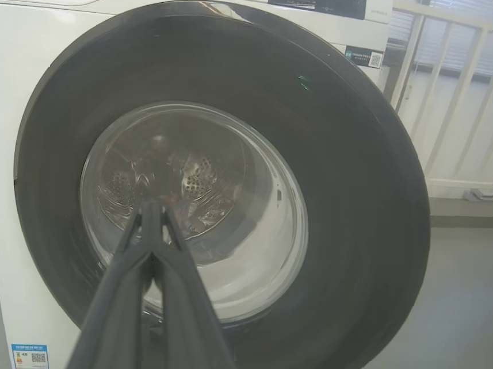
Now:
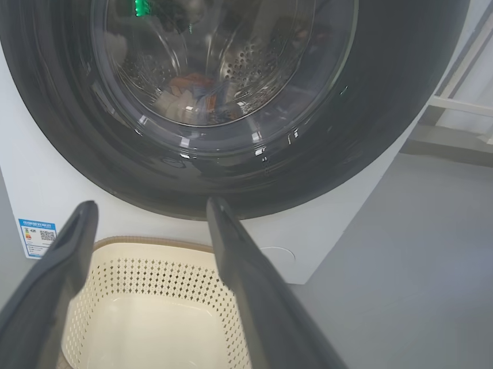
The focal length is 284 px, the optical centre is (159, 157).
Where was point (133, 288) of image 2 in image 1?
out of view
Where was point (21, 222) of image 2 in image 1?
[13, 346]
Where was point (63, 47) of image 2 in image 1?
[62, 199]
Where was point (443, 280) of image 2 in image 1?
[406, 344]
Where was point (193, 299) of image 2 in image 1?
out of view
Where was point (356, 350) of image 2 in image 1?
out of view
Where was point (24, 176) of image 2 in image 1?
[20, 303]
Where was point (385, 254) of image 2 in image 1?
hidden
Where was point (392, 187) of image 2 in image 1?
hidden
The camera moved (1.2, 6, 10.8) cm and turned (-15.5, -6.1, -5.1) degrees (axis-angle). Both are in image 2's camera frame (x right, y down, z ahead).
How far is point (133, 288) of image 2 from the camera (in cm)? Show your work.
Match in image 1: out of view, so can't triangulate
Depth by eye ≈ 52.0 cm
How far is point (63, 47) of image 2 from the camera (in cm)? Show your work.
Match in image 1: (62, 199)
Lens distortion: small
With the camera's turn undone = (62, 199) rotated by (15.5, 6.1, 5.1) degrees = (95, 114)
Shift in y = 114 - 47 = 67 px
Pixels from centre = 114 - 157 = -43 px
Depth = (focal length · move down - pixels from centre · move ahead) / shift = (284 · 6 - (-43) · 10.8) / 67 = (1704 - (-464.4)) / 67 = 2168.4 / 67 = 32.4 cm
